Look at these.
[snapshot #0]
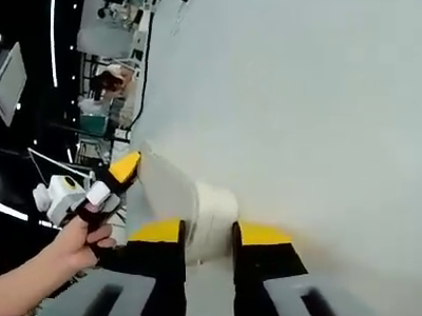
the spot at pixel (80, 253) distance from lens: 26.9cm
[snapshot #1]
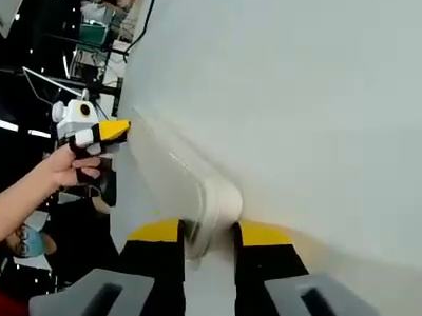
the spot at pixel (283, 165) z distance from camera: 11.2cm
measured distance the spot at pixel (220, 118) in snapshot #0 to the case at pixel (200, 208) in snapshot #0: 8.5cm
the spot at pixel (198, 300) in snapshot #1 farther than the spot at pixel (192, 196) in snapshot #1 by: 4.1cm
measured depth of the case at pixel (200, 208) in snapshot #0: 11.7cm
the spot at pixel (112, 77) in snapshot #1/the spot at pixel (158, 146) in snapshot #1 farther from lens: The spot at pixel (112, 77) in snapshot #1
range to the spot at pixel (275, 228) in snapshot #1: 10.9cm
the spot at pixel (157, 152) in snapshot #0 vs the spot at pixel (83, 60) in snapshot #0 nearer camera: The spot at pixel (157, 152) in snapshot #0
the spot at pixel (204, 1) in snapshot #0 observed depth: 25.7cm
